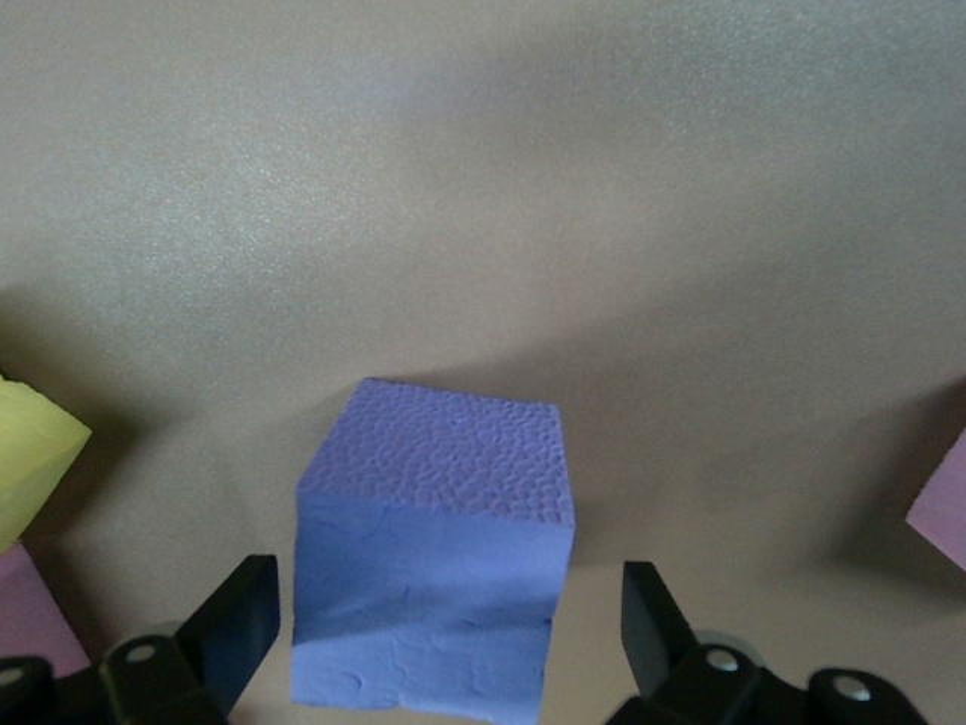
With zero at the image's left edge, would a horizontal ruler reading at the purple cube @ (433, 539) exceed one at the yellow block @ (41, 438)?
yes
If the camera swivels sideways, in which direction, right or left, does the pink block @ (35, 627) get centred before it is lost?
left
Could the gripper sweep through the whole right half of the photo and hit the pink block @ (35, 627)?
no
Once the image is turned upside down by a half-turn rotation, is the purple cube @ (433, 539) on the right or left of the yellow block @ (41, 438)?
left
